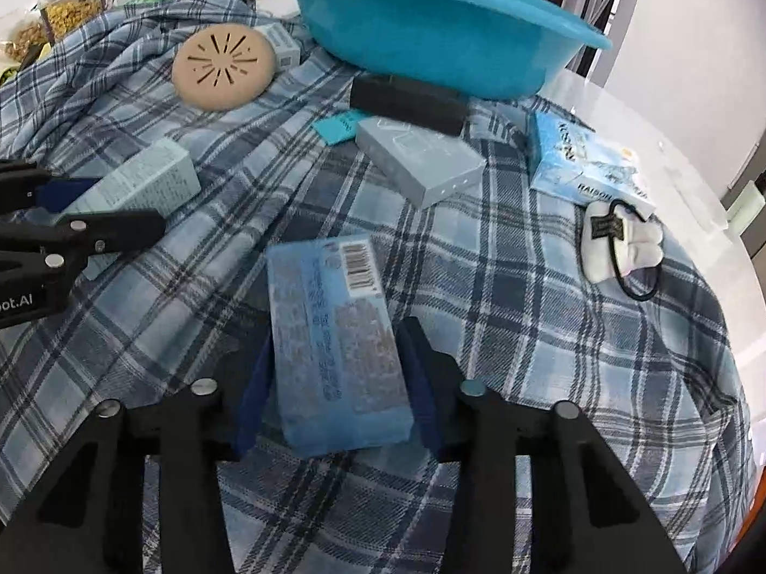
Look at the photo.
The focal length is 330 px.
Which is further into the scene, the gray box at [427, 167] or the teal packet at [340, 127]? teal packet
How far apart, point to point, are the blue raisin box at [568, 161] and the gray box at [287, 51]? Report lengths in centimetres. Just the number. 22.8
